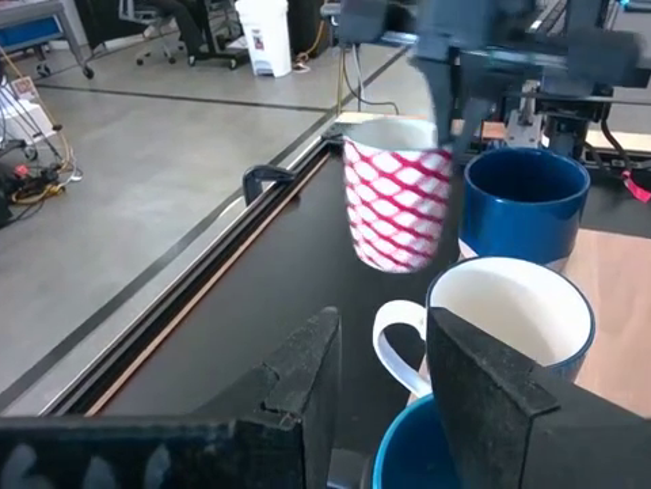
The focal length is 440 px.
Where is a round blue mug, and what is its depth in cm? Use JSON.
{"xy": [525, 182], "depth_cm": 43.1}
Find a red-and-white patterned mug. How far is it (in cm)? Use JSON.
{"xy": [399, 169], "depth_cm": 30.1}
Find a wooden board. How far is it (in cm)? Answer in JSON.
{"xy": [646, 368], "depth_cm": 30.5}
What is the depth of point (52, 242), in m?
2.193
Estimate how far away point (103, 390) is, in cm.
39.1
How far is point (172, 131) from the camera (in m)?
3.221
